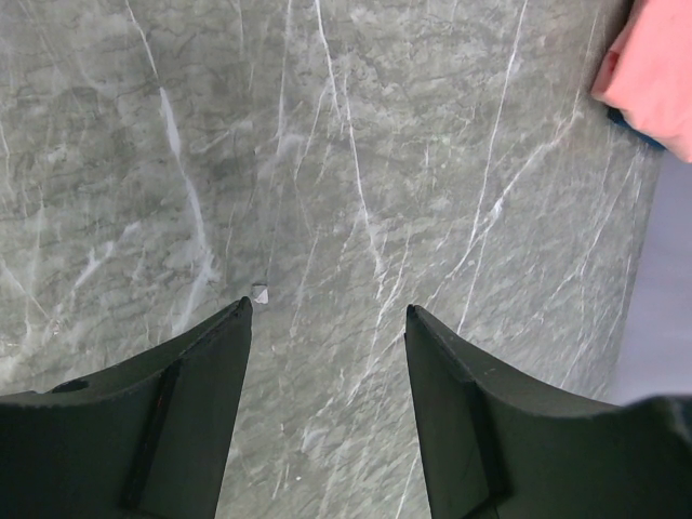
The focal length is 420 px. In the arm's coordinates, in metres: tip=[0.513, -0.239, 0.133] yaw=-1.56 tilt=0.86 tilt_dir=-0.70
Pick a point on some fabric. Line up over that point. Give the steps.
Fabric: at (644, 75)
Going straight down, the gripper lands at: (213, 249)
Gap right in the picture ~ 0.420 m
Gap up in the picture ~ 0.125 m
Picture right, in the arm's axes = (cos(yaw), sin(yaw)) = (cos(-1.56), sin(-1.56)) = (0.011, -1.000)
Picture up, in the arm's axes = (-sin(yaw), cos(yaw)) = (1.000, 0.011)
Move = gap right * picture right + gap up * picture up = 0.420 * (0.011, -1.000) + 0.125 * (1.000, 0.011) = (0.130, -0.419) m
New position = tip + move = (0.513, -0.239) + (0.130, -0.419) = (0.643, -0.658) m
Length of the move = sqrt(0.130**2 + (-0.419)**2) = 0.439 m
Already lined up (within 0.02 m)? 0.439 >= 0.02, so no
